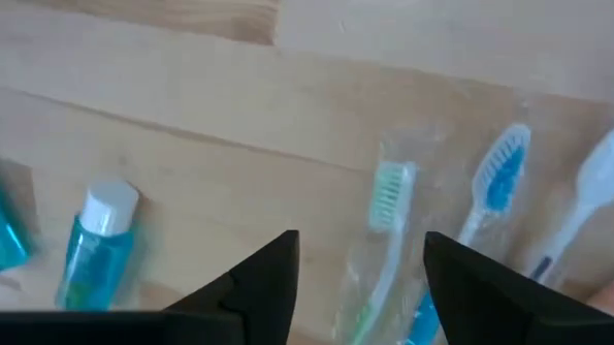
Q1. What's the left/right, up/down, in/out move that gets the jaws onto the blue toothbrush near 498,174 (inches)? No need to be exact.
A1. 2 inches right / 1 inch up / 1 inch forward

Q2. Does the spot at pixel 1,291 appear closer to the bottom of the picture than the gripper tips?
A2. yes

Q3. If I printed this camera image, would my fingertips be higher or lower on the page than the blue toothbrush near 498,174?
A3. lower

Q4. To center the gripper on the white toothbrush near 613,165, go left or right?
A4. right

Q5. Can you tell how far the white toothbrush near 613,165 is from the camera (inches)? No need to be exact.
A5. 4 inches

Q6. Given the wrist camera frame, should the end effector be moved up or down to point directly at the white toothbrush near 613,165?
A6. up

